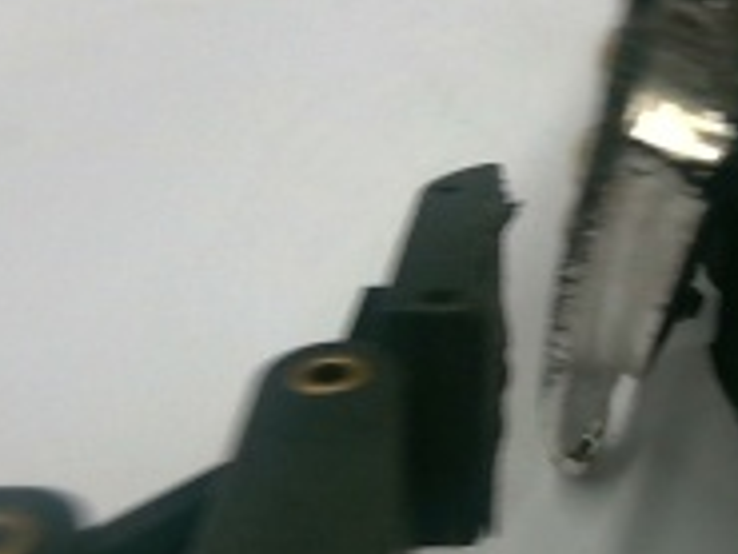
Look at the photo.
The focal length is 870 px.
Prompt: Quick one: depth of the spot at pixel (161, 368) (inches)? Number only.
Response: 6.7

Prompt: Quick one: depth of the spot at pixel (181, 65) (inches)? Number only.
Response: 9.4

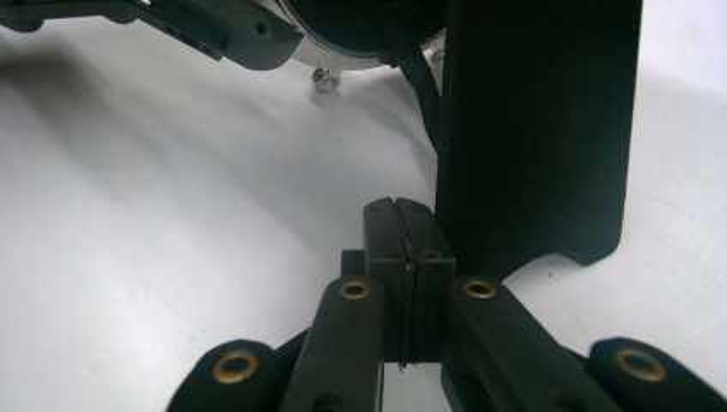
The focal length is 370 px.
Prompt: Quick one: depth of the spot at pixel (57, 320) (inches)? Number only.
Response: 4.4

Prompt: Quick one: depth of the spot at pixel (83, 126) (inches)? Number only.
Response: 6.2

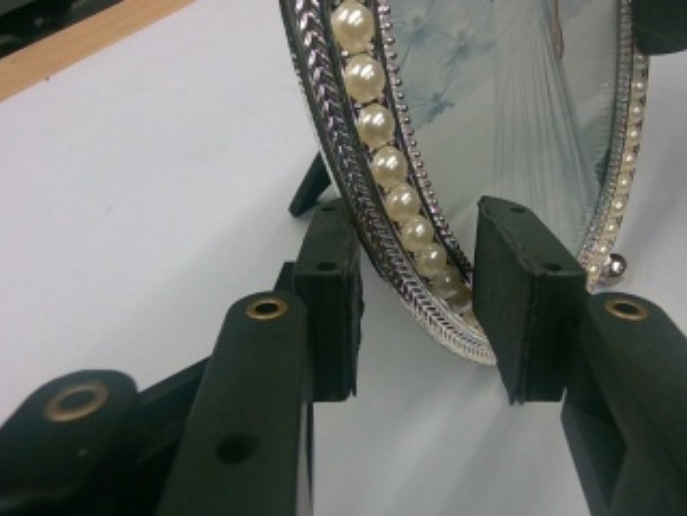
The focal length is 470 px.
Prompt: Quick one: depth of the spot at pixel (685, 252) (inches)? Number only.
Response: 6.6

Prompt: Quick one: depth of the spot at pixel (108, 117) (inches)? Number only.
Response: 10.4

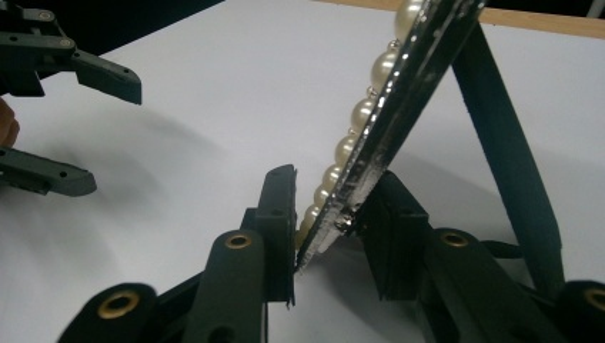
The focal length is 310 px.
Prompt: Quick one: depth of the spot at pixel (76, 216) (inches)? Number only.
Response: 8.1

Prompt: Quick one: depth of the spot at pixel (395, 195) (inches)? Number only.
Response: 3.3

